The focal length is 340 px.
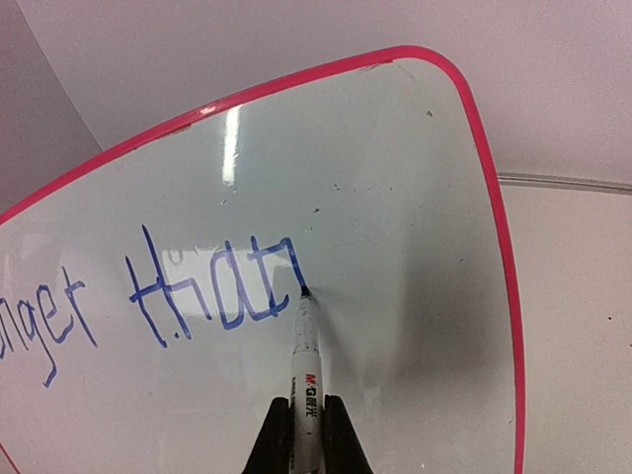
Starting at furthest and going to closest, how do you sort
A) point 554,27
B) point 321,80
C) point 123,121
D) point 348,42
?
point 123,121
point 348,42
point 554,27
point 321,80

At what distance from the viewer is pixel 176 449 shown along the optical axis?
15.8cm

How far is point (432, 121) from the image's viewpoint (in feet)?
0.412

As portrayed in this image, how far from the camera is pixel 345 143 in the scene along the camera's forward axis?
0.428 ft

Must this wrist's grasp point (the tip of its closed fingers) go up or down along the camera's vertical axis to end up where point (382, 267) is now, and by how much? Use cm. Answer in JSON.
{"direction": "up", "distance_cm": 3.9}

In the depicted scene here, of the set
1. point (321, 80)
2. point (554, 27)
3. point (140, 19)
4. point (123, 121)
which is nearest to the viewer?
point (321, 80)

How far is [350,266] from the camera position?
0.137 metres

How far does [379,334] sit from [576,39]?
0.409m

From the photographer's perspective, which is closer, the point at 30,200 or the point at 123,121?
the point at 30,200

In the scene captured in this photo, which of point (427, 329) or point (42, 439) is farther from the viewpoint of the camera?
point (42, 439)

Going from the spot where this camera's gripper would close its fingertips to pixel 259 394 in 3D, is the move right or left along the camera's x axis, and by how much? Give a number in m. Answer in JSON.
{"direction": "left", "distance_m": 0.026}

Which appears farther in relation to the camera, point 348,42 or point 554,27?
point 348,42

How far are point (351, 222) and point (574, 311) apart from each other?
293mm

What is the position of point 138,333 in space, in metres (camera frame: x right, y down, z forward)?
(-0.083, 0.047, 0.148)

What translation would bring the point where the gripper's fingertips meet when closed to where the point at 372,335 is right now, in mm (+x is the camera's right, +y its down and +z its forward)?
(25, -9, 47)

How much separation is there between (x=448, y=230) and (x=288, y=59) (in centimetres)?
39.5

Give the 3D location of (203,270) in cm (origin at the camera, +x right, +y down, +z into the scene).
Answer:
(-4.5, 1.4, 14.2)

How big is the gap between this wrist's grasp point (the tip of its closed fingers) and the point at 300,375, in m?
0.011

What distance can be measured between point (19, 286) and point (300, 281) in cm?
17.0

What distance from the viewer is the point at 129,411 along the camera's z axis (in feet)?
0.512

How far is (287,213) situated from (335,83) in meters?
0.056

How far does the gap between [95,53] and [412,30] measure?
573 mm

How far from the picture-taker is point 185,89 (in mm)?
523

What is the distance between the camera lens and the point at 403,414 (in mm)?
145

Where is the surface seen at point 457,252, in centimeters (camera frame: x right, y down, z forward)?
(6.2, 0.6, 13.2)

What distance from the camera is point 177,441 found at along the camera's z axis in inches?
6.19

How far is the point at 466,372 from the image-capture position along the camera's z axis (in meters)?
0.139
